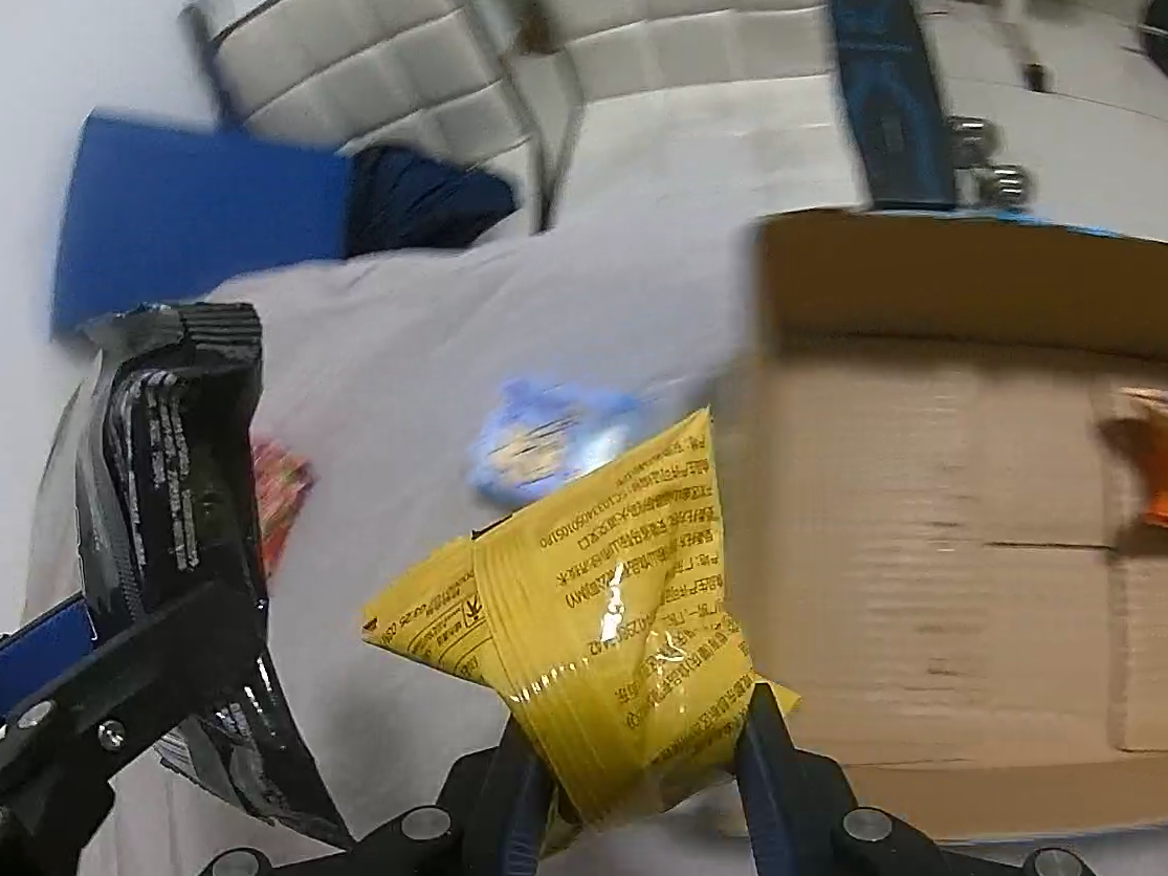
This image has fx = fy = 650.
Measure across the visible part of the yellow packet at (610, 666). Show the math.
Physical size ~ 6.1 cm
Opposite edges: (526, 506), (681, 799)
Apparent size = sqrt((681 - 526)**2 + (799 - 506)**2) = 331 px
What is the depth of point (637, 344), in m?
0.39
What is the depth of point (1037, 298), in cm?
28.3
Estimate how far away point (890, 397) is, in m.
0.34
